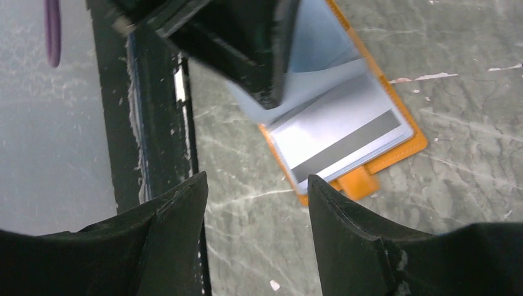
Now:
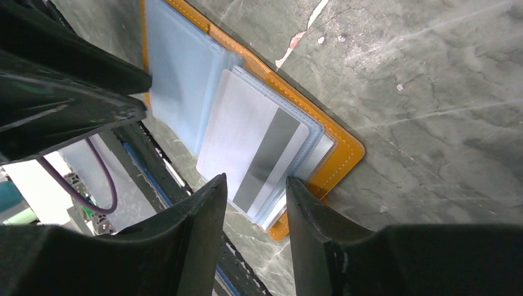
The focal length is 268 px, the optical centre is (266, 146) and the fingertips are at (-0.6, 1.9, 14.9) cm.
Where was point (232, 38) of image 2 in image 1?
[361, 45]
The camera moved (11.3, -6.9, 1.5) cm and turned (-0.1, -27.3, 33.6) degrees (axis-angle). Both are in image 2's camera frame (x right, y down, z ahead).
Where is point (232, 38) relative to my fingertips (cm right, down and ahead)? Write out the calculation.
In image 1: (361, 45)
Lens distortion: small
With the camera's turn undone = (361, 45) rotated by (0.1, 27.3, -33.6) degrees = (432, -71)
Shift in x = 432 - 232 = 200 px
Pixels from centre = 432 - 266 = 166 px
Depth = (focal length * move right - pixels from centre * move ahead) / shift = (268 * 11.3 - 166 * 1.5) / 200 = (3028.4 - 249) / 200 = 2779.4 / 200 = 13.9 cm
Right of the camera = (x - centre x) * depth / focal length = (232 - 266) * 13.9 / 268 = -1.8 cm
Down from the camera = (y - centre y) * depth / focal length = (38 - 146) * 13.9 / 268 = -5.6 cm
From the fingertips = (right, down, depth) - fingertips = (-1.8, -5.6, 13.9) - (-0.6, 1.9, 14.9) = (-1.2, -7.5, -1.0) cm
Between the fingers? no
